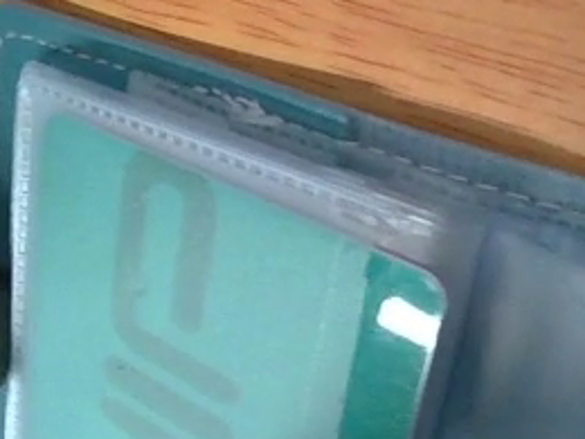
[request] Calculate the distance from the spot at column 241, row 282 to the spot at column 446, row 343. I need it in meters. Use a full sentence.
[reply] The spot at column 241, row 282 and the spot at column 446, row 343 are 0.024 metres apart.
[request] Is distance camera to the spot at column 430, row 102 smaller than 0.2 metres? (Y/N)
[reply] Y
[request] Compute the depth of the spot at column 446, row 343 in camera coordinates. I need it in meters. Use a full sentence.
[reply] The camera is separated from the spot at column 446, row 343 by 0.083 metres.
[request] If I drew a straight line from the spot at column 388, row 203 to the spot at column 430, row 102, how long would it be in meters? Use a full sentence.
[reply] As the crow flies, the spot at column 388, row 203 to the spot at column 430, row 102 is 0.012 metres.
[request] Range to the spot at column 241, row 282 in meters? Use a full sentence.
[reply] In this image, the depth of the spot at column 241, row 282 is roughly 0.096 metres.
